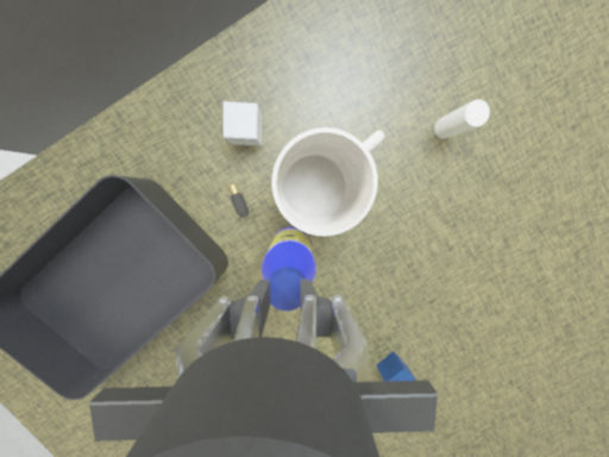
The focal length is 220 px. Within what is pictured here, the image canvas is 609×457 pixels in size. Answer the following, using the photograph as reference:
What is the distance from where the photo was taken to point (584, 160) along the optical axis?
30.8cm

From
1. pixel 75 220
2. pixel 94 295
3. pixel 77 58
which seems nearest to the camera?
pixel 75 220

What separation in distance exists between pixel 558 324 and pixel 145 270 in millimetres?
622

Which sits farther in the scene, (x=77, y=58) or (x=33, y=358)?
(x=77, y=58)

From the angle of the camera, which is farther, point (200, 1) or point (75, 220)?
point (200, 1)

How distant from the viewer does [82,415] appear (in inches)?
13.24

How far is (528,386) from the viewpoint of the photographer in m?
0.361

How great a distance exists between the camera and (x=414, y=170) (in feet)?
0.986

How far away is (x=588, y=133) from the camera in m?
0.302

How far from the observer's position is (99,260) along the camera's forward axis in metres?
0.299

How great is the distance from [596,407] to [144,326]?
0.740 m

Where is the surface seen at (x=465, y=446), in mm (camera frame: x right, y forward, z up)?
(272, 374, -369)

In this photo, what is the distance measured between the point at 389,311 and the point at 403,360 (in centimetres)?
8.6

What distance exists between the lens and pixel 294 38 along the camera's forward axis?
27.1 cm

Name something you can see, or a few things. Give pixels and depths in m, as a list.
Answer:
- block (243, 123): 0.248 m
- bin (104, 283): 0.304 m
- mug (326, 180): 0.294 m
- bottle (288, 276): 0.158 m
- cylinder (463, 119): 0.244 m
- plug (238, 200): 0.281 m

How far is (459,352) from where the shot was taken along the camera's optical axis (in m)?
0.346

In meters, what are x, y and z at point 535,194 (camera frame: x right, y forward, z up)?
(0.327, 0.312, 0.048)

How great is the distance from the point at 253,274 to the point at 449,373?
1.131 ft
